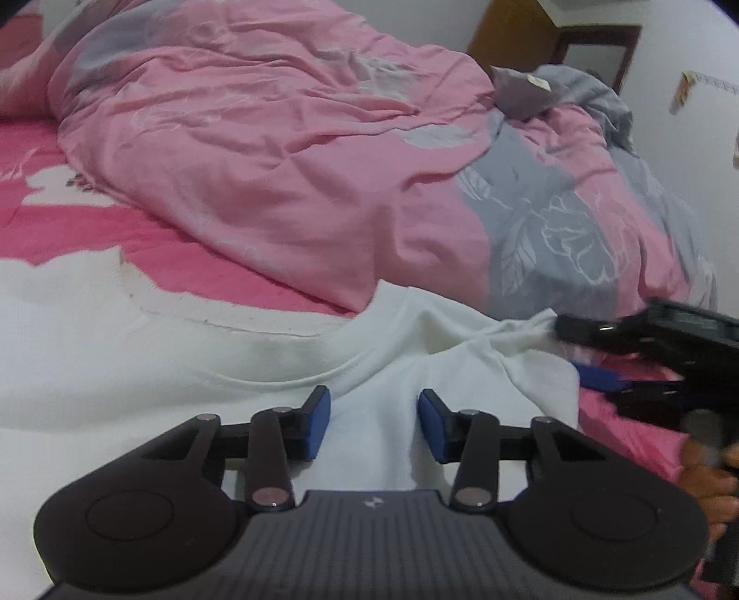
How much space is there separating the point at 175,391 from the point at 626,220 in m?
0.380

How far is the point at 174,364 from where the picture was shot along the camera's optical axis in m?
0.121

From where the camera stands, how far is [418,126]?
0.350m

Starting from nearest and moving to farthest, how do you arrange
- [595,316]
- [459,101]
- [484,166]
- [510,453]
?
1. [510,453]
2. [595,316]
3. [484,166]
4. [459,101]

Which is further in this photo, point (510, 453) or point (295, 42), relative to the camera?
point (295, 42)

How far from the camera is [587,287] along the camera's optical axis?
0.242 meters

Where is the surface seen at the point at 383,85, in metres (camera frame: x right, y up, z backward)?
(0.017, 0.315, -0.396)

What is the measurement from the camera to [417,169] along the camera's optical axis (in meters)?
0.255

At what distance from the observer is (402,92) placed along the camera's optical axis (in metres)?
0.403

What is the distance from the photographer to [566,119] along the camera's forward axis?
394 millimetres

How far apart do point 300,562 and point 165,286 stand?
17.6 cm

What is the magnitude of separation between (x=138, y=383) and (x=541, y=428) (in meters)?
0.138

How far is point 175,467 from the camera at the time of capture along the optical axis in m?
0.064

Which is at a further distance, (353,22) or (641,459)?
(353,22)

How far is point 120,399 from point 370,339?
0.119m

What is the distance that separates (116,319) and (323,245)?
0.439 ft

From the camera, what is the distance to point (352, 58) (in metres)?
0.391

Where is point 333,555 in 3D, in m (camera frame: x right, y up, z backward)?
(-0.006, -0.040, -0.047)

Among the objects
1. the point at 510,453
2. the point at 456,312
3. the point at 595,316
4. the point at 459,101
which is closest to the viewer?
the point at 510,453

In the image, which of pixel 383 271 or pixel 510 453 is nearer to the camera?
pixel 510 453

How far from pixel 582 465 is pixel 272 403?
11.1cm

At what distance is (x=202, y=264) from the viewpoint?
0.203m

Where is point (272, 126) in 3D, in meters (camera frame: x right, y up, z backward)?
(-0.085, 0.163, -0.256)
